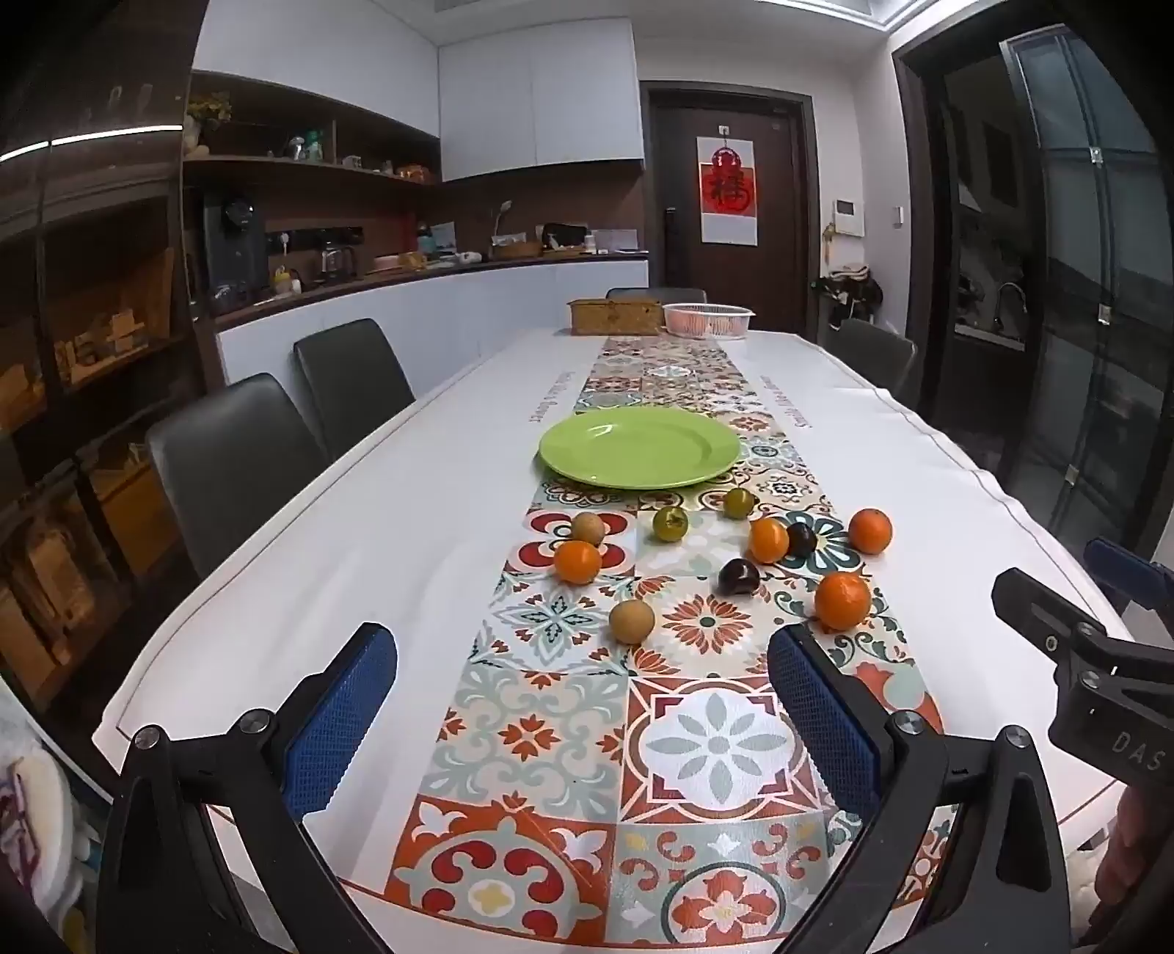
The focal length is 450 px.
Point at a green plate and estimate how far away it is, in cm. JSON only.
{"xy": [621, 448], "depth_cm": 50.6}
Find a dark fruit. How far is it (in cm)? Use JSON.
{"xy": [739, 574], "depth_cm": 28.7}
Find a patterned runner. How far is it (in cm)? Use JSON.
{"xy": [609, 793], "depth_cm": 18.0}
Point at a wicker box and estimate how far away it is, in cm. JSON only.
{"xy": [593, 316], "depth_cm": 118.8}
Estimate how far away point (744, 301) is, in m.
2.338
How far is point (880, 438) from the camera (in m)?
0.529
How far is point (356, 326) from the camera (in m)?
1.140
